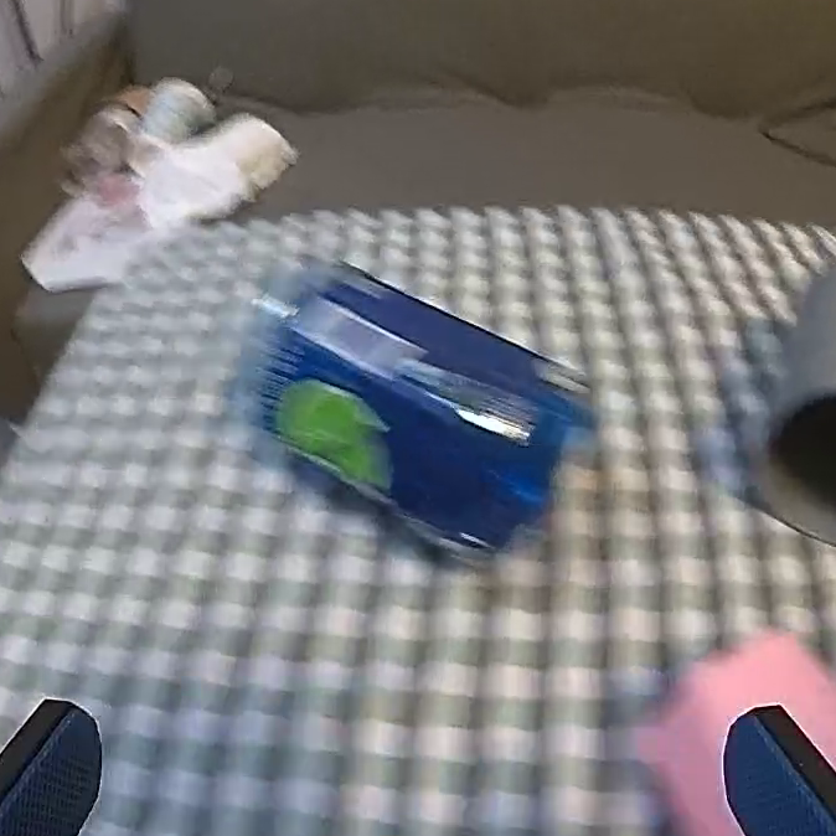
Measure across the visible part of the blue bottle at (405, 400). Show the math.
Actual span ≈ 6.6 cm
Edge pixels: (358, 502), (447, 312)
Apparent span = √((447 − 358)² + (502 − 312)²) = 210 px
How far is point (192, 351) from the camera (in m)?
0.337
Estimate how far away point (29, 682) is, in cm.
23.2
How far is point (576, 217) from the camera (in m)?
0.383
